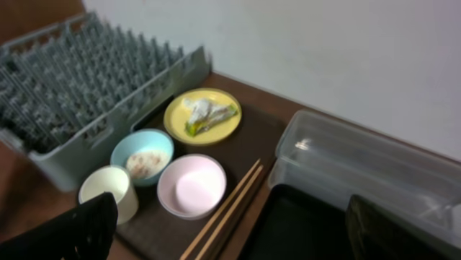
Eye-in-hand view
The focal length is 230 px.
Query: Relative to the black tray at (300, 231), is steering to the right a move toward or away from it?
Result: toward
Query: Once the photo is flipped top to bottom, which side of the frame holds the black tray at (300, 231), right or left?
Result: right
